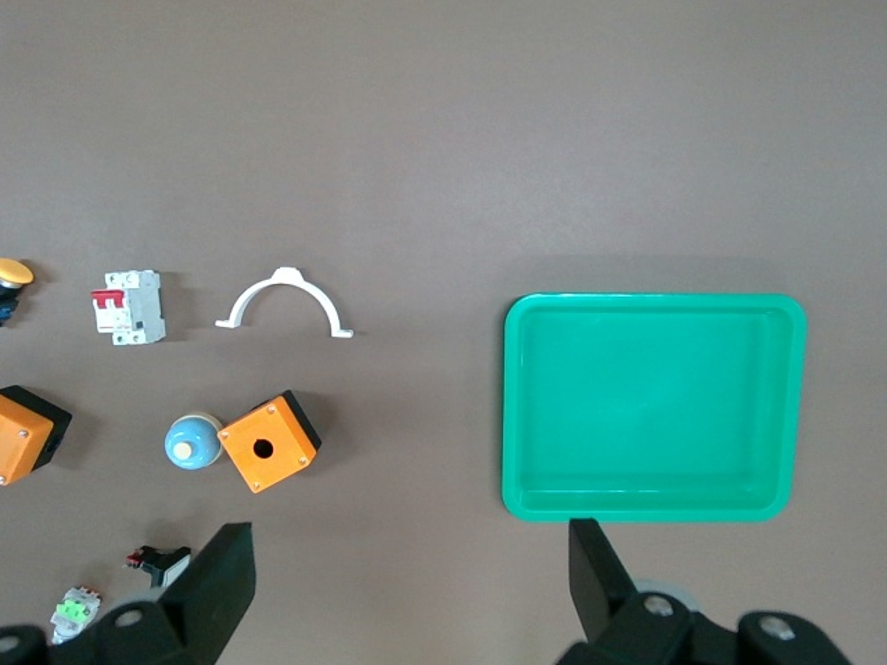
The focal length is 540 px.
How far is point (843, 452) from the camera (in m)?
0.633
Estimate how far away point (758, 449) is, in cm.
62.7
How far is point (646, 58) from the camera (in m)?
0.570
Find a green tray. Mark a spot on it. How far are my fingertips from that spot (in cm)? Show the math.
Where the fingertips would meet: pixel (411, 529), depth ≈ 16.4 cm
Green tray: pixel (654, 402), depth ≈ 62.4 cm
Ahead = object depth − fingertip depth = 62.4 − 16.4 = 46.0 cm
Right of the fingertips ≈ 25.3 cm
Down from the fingertips ≈ 1.9 cm
Distance = √(ahead² + right² + down²) = √(46.0² + 25.3² + 1.9²) = 52.5 cm
